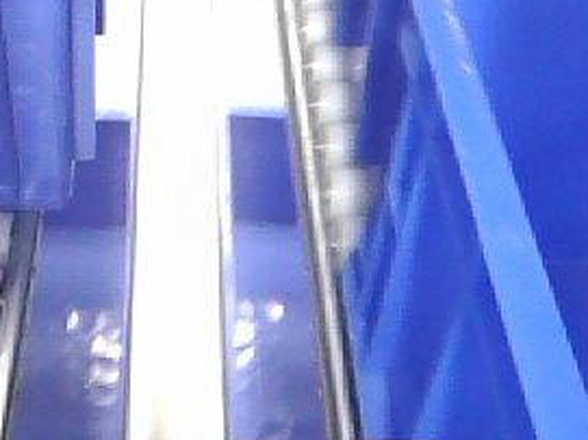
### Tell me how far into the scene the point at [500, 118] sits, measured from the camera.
46.5cm

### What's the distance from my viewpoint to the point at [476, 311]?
31.5cm

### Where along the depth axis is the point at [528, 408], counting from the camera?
26.4cm

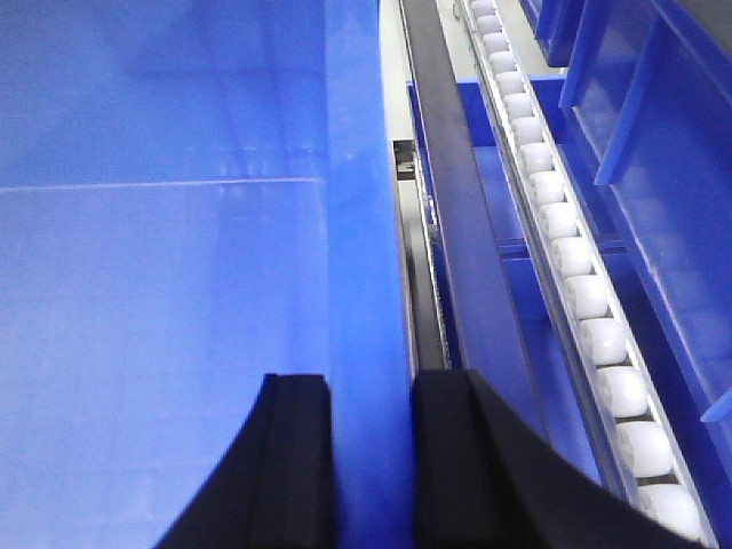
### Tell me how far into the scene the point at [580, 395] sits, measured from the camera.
36.6cm

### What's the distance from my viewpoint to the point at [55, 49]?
24.5cm

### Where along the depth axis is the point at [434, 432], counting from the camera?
9.0cm

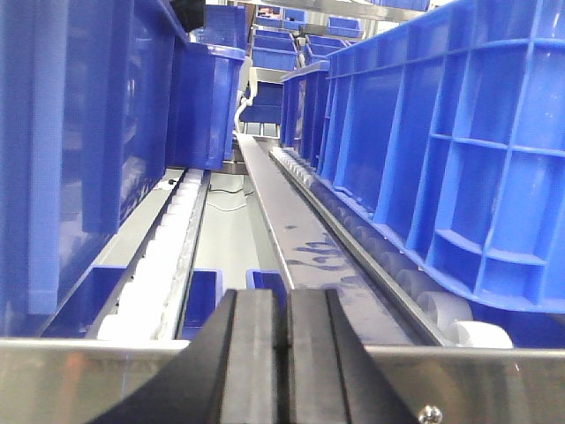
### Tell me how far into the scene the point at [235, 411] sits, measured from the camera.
7.5cm

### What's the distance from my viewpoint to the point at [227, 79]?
62.0cm

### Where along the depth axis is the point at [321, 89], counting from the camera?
60.7cm

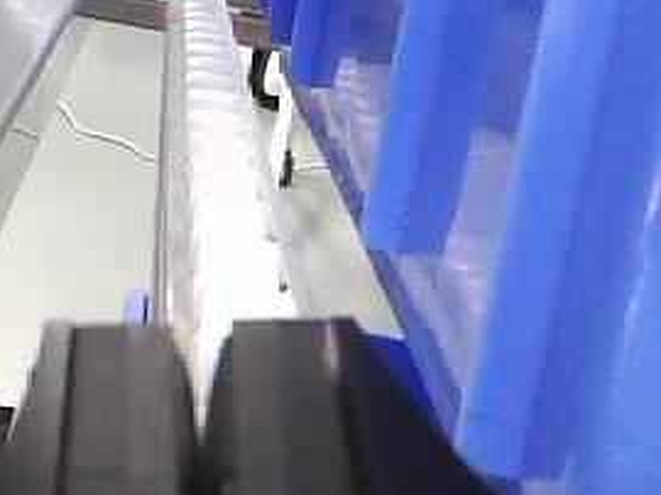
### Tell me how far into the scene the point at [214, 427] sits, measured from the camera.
9.6cm

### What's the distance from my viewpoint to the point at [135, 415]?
9.6cm

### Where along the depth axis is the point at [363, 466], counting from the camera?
9.0cm

